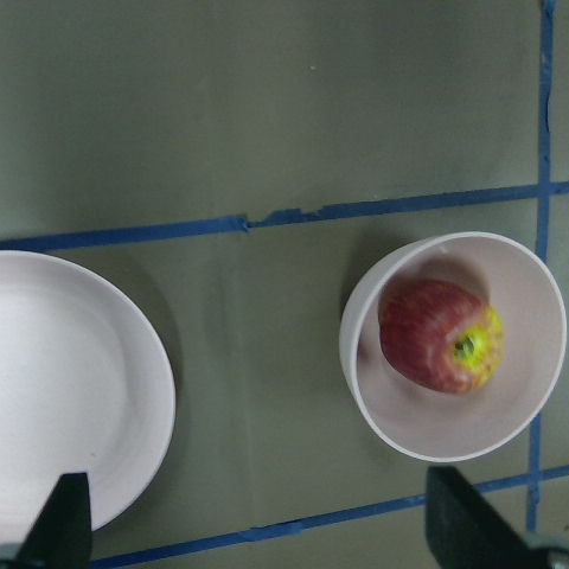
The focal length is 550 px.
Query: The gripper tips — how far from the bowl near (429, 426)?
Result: Estimated at 0.263 metres.
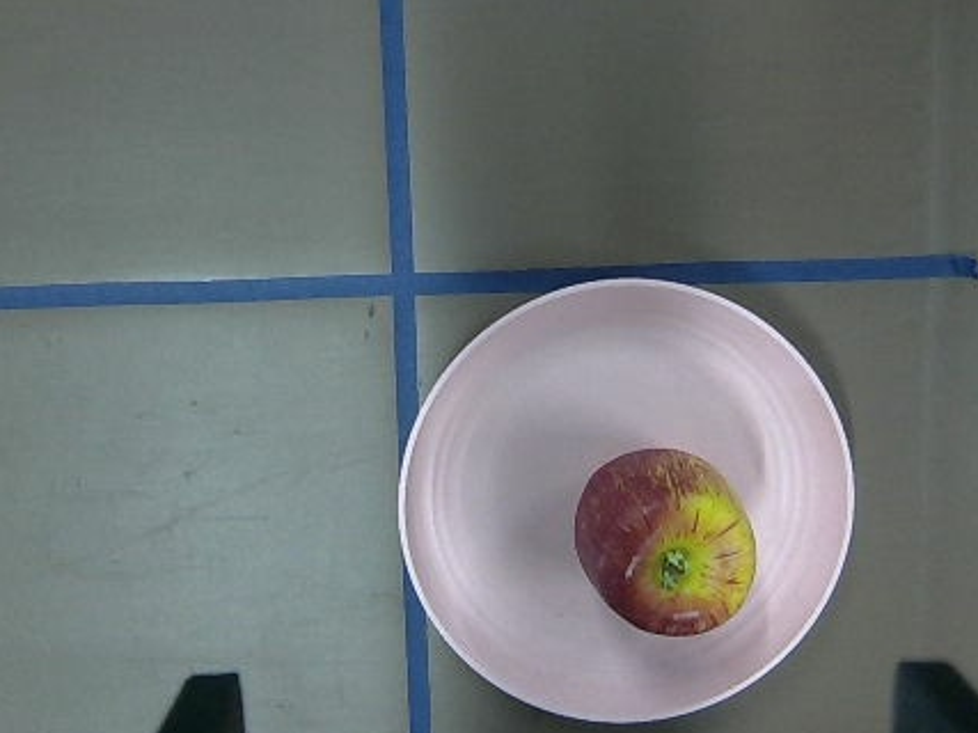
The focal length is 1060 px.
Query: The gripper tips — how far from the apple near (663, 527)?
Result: Estimated at 0.261 metres.
